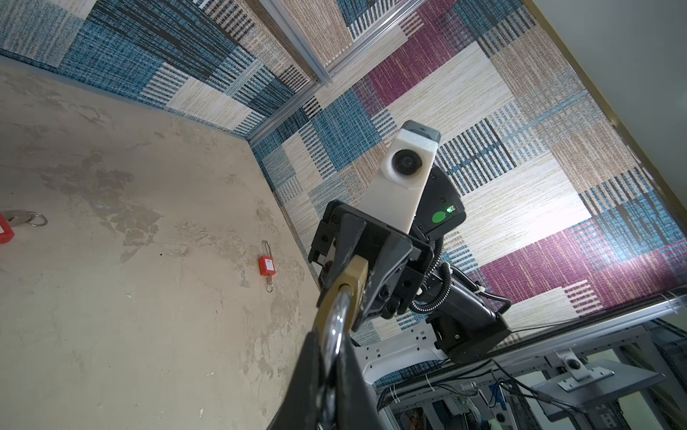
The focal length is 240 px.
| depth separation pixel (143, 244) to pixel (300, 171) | 20.2 inches. |
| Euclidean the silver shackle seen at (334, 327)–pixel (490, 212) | 31.3 inches. |
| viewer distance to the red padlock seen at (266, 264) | 25.6 inches. |
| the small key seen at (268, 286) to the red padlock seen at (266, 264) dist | 2.1 inches. |
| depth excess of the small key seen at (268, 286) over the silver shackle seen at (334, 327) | 22.1 inches. |
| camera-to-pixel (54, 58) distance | 17.3 inches. |
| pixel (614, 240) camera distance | 24.9 inches. |
